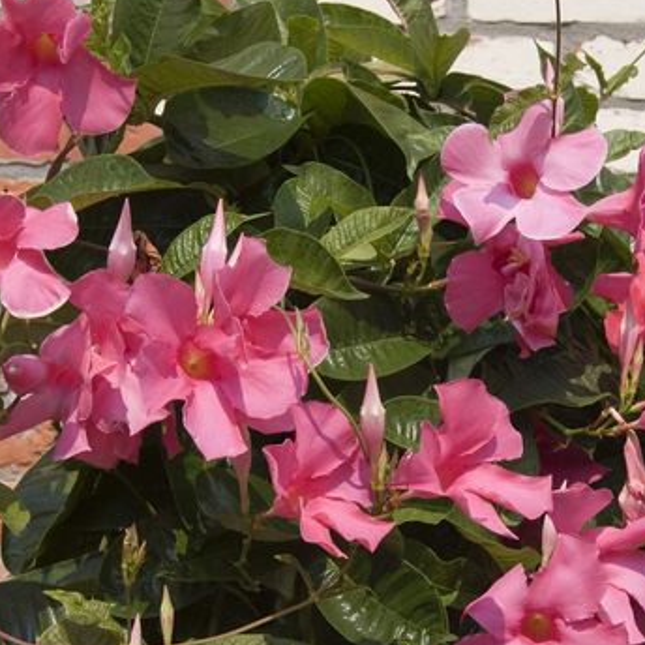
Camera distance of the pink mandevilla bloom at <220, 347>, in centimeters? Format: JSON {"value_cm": 131.0}
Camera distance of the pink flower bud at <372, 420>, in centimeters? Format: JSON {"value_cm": 131.0}
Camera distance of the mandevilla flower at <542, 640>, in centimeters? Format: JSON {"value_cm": 136.8}
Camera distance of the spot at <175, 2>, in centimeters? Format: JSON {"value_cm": 144.7}
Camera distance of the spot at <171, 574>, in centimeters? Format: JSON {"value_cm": 139.8}
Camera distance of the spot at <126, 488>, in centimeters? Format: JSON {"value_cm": 144.4}
